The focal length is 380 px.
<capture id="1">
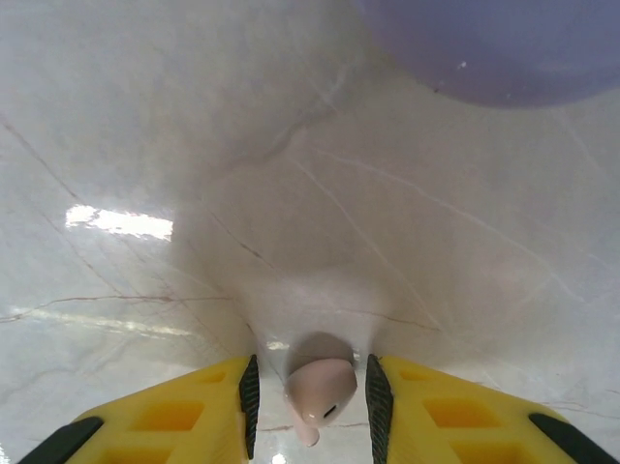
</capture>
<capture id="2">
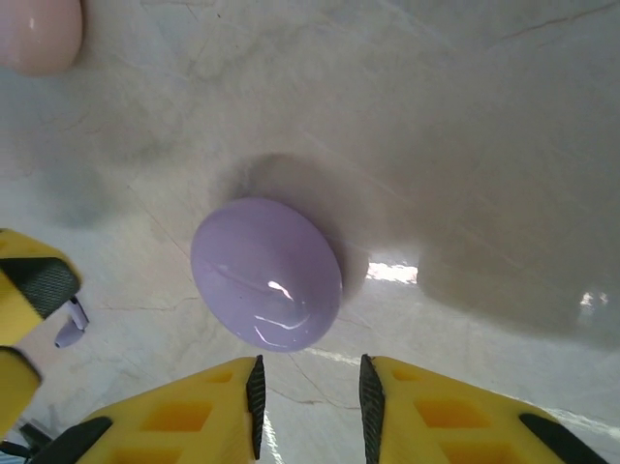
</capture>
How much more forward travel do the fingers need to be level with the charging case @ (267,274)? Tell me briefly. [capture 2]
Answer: The charging case @ (267,274): 1.7 cm.
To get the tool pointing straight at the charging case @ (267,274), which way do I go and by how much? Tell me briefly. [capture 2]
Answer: Slide 1.2 cm left and 1.9 cm up.
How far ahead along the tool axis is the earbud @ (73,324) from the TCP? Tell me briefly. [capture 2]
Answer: 12.3 cm or so.
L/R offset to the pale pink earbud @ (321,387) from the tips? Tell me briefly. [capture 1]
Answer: Maybe 0.2 cm right.
